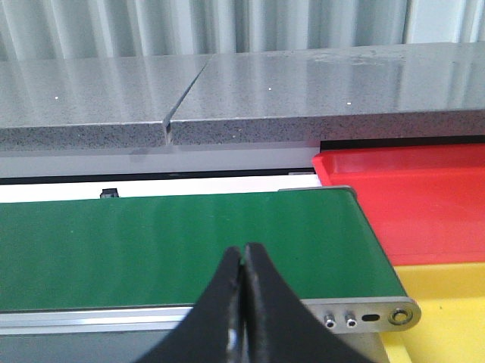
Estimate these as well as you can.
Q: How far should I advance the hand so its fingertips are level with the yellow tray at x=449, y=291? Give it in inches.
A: Approximately 7.0 inches.
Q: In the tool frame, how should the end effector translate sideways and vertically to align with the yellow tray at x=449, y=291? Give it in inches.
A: Go 7.1 inches right and 5.7 inches down.
